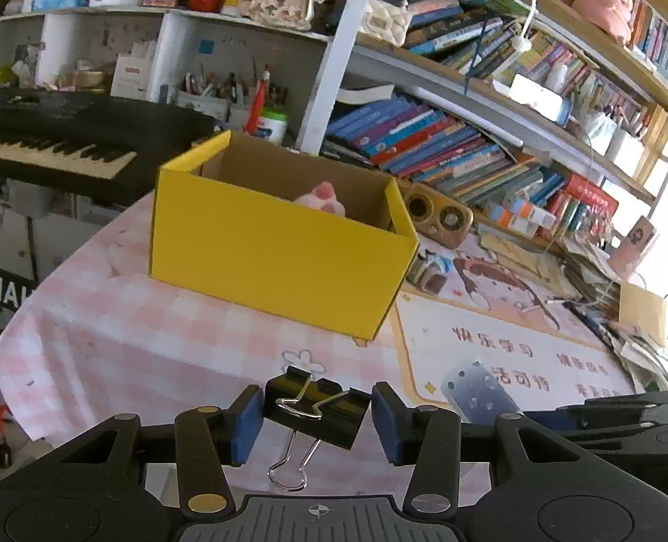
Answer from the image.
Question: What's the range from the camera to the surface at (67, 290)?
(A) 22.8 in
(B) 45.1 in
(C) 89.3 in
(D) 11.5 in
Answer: D

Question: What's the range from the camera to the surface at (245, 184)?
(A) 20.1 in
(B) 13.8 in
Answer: A

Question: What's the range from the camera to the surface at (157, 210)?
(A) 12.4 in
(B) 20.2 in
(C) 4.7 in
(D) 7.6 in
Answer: A

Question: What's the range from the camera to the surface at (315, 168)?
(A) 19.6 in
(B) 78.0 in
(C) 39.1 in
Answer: A

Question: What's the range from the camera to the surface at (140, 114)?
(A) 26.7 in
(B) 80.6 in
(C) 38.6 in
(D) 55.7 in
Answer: A

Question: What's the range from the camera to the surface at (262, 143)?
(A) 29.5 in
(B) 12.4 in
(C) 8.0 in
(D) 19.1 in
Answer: D

